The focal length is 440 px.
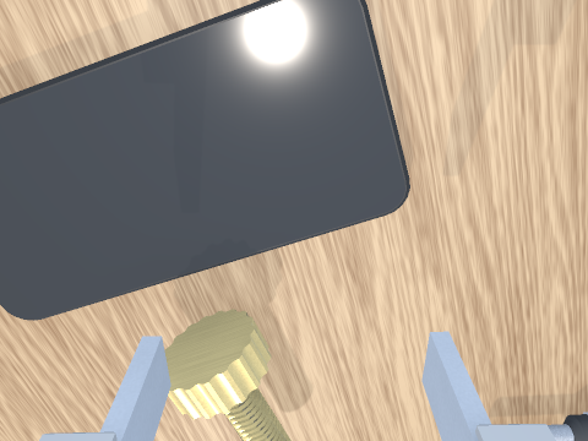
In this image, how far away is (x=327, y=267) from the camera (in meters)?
0.167

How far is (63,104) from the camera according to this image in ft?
0.437

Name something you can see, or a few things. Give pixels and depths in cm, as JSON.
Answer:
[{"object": "bolt", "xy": [223, 374], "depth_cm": 14.3}, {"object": "phone", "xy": [169, 157], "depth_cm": 14.0}]

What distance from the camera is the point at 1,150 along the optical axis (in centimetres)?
13.9

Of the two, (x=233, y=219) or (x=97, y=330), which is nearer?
(x=233, y=219)

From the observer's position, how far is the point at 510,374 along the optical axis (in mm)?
191

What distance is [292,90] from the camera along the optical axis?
0.131 metres

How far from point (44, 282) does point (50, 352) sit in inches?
1.66

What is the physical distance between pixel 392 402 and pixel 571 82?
0.145 metres

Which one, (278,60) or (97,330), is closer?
(278,60)

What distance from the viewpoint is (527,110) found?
141mm

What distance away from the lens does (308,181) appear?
0.470ft

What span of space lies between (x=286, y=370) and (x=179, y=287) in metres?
0.059

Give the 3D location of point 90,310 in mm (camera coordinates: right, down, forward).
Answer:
(-80, 35, 176)

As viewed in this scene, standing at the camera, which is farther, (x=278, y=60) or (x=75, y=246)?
(x=75, y=246)

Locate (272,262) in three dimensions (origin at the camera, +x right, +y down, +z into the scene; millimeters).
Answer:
(-8, 16, 166)

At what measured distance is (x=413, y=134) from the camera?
0.474 ft
